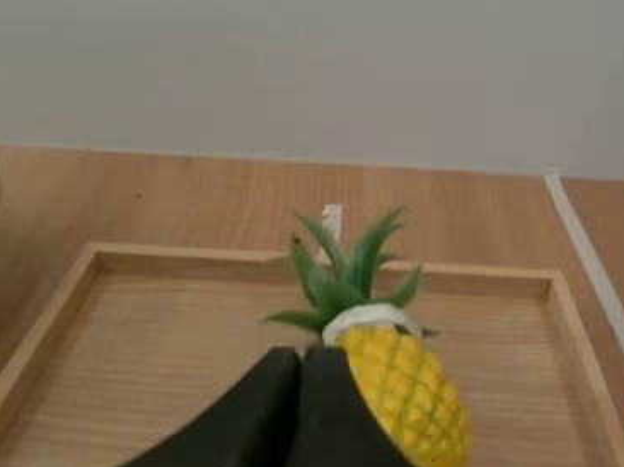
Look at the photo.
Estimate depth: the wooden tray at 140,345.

330 millimetres.

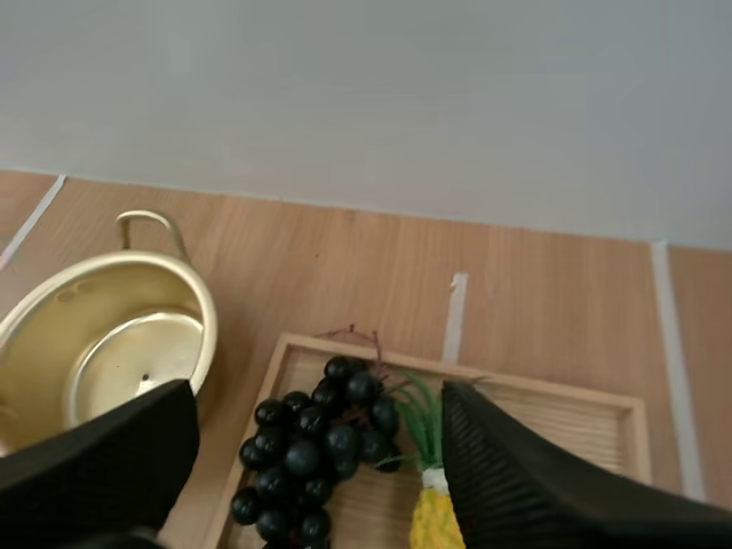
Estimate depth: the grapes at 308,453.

257 millimetres.

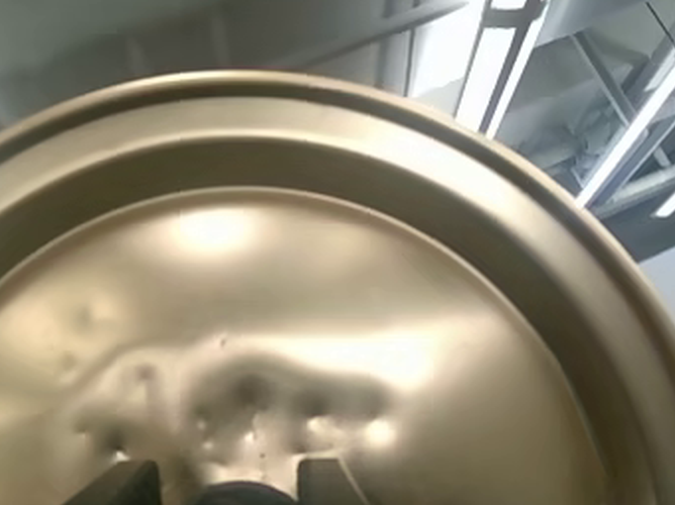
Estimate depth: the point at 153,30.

2038 millimetres.

